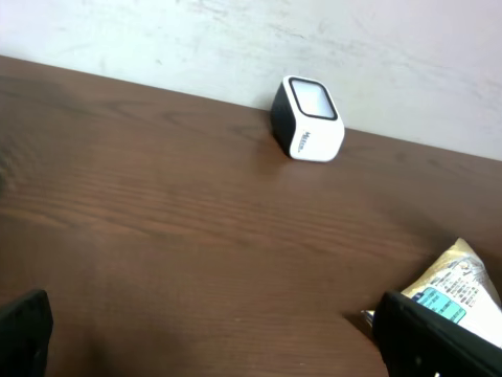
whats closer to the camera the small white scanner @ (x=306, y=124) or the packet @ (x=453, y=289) the packet
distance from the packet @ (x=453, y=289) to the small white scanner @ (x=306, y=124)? 268 mm
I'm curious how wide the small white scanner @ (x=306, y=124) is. 117 mm
